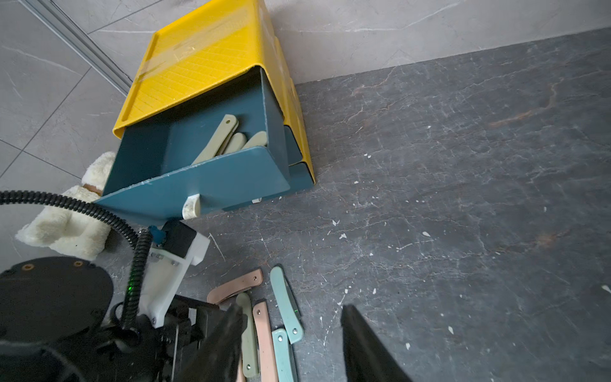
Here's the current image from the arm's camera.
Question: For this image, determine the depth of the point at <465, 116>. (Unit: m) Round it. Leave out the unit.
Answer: 0.35

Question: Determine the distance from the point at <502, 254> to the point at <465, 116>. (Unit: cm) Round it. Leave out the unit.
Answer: 21

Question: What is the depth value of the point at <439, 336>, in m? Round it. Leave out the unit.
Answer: 0.25

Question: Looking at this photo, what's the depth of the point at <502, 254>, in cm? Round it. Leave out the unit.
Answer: 26

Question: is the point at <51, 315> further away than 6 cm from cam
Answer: yep

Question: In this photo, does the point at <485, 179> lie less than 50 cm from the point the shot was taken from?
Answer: yep

